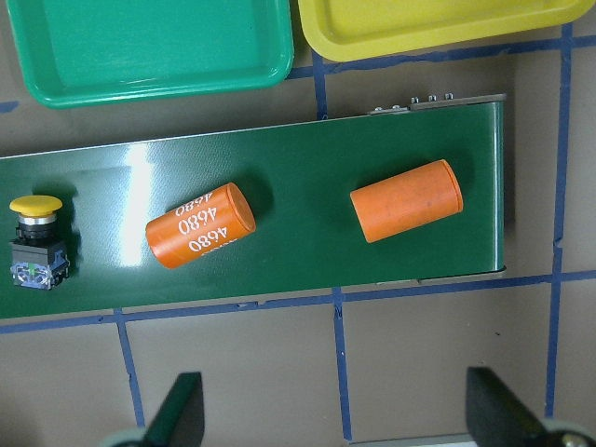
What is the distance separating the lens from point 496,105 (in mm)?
359

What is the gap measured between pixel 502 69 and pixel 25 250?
0.465m

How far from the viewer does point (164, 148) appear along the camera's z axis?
0.372m

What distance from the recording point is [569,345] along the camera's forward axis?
0.490 metres

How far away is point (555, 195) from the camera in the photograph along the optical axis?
1.463ft

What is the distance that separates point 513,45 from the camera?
0.409 metres

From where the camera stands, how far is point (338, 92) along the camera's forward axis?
423 millimetres

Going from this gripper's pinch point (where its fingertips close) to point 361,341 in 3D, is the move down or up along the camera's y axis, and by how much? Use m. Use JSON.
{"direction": "down", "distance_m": 0.076}

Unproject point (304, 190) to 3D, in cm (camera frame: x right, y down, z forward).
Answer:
(0.4, -2.9, 37.9)

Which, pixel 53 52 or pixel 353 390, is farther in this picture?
pixel 353 390

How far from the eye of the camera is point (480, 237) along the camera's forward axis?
38.6 cm

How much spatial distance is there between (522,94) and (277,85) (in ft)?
0.785

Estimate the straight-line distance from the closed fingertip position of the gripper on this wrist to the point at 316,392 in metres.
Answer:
0.376

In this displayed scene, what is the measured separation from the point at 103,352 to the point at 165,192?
23.7 centimetres

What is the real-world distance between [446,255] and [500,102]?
13.7 cm

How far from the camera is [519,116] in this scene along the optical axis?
426 millimetres

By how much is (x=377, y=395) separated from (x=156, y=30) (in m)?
0.457

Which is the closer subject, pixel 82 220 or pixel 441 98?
pixel 82 220

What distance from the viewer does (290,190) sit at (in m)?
0.379

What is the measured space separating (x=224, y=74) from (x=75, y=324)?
32.4 centimetres

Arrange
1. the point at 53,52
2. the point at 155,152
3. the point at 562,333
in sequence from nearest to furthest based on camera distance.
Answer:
the point at 155,152
the point at 53,52
the point at 562,333

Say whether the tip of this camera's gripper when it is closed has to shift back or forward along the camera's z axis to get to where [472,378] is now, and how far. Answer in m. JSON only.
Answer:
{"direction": "back", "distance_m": 0.021}

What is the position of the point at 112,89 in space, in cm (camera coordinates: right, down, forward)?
(-17.7, -12.6, 40.9)

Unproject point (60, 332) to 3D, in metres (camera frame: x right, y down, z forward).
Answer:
(-0.273, 0.125, 0.493)

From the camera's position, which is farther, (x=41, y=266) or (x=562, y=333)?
(x=562, y=333)

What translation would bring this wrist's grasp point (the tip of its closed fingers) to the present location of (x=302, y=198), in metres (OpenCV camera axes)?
(-0.010, -0.079, 0.221)

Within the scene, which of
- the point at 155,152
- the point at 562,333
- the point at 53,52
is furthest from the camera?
the point at 562,333
